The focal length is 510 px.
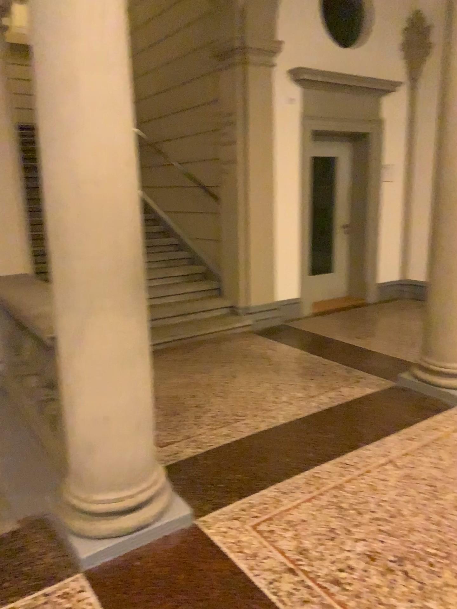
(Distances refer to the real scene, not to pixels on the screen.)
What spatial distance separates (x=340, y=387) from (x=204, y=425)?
46.2 inches

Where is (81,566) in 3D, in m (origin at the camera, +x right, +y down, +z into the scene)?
(-0.60, 1.10, 2.08)

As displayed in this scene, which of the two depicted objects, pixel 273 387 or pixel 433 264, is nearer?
pixel 433 264

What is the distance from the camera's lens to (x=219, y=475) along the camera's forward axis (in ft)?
8.83

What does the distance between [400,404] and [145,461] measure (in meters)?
2.01

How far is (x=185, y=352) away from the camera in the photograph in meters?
4.81

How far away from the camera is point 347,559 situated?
2.06 metres

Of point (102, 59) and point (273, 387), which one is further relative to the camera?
point (273, 387)

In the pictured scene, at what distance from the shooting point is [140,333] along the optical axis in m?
2.17

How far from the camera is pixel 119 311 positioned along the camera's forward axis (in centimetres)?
207

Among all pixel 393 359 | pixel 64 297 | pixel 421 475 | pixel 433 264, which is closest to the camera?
pixel 64 297

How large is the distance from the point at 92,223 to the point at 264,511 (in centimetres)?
152

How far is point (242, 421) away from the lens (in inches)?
132

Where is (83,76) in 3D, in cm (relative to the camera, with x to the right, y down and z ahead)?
(-53, -81, 185)

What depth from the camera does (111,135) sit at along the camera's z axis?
6.41 feet

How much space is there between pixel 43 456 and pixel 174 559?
3.82ft

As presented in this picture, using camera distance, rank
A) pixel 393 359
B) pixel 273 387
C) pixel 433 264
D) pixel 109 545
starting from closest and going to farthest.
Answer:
pixel 109 545 → pixel 433 264 → pixel 273 387 → pixel 393 359

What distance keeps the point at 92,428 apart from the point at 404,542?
1409 mm

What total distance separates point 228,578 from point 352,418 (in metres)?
1.60

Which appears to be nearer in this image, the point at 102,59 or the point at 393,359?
the point at 102,59

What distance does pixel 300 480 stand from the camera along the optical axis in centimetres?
262

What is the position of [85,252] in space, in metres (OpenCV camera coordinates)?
(-0.55, -0.18, 1.96)

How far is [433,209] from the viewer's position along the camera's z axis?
359cm
